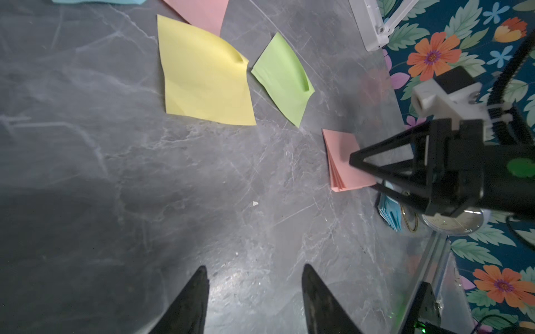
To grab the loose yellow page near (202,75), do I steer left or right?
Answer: left
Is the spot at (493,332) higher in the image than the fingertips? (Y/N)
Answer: N
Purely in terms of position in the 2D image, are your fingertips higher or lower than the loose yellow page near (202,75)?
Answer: lower
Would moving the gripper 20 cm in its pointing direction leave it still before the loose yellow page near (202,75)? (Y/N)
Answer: N
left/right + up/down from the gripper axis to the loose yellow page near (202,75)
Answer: 4.5 cm left, then 8.2 cm up
